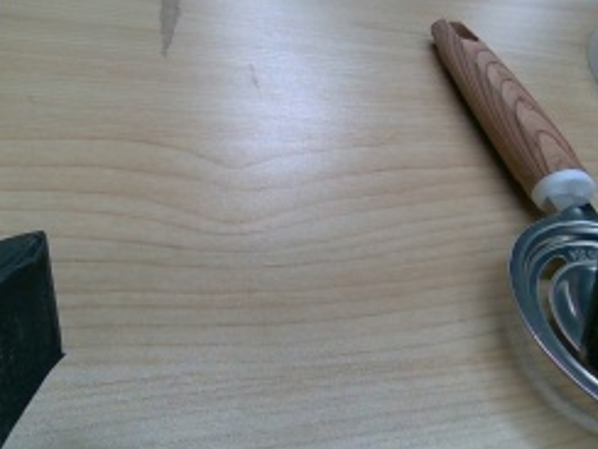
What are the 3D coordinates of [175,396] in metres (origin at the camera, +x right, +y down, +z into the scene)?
(-0.029, 0.039, 0.119)

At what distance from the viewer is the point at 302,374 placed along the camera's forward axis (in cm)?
13.0

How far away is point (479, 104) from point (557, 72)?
0.272 feet

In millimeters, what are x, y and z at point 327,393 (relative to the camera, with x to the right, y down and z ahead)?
(7, 41, 128)

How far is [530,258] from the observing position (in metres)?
0.157

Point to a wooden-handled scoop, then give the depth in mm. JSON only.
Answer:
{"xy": [530, 158], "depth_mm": 184}

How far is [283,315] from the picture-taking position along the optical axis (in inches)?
5.52

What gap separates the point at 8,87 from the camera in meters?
0.181

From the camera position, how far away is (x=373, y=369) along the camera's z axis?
0.442 ft

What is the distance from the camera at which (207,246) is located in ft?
0.495

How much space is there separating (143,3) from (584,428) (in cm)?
23.0

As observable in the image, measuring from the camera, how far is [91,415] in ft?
0.368

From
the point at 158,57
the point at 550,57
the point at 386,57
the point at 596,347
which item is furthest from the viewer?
the point at 550,57

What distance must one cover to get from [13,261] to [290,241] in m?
0.092

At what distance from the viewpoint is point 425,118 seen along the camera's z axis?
0.217 meters

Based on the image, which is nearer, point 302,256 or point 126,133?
point 302,256

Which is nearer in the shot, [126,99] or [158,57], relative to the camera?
[126,99]

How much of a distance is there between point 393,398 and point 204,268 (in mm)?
60
